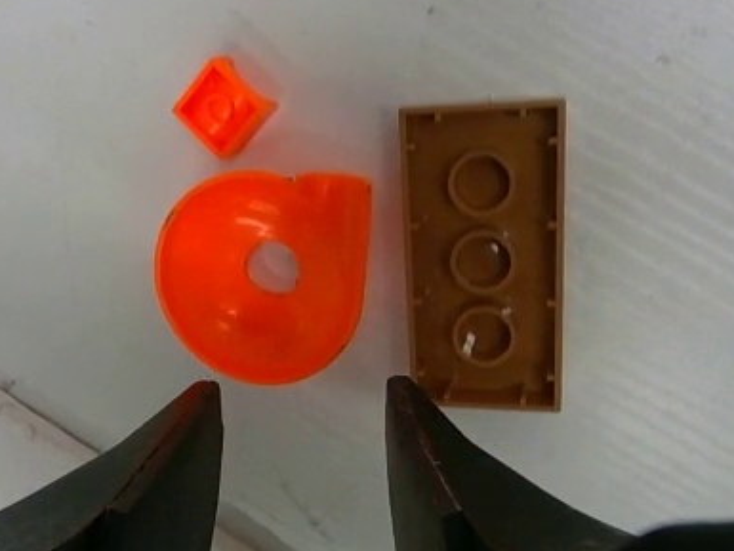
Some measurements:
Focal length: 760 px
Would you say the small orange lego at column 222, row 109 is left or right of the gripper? left
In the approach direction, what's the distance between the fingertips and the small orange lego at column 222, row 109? ~5.5 cm
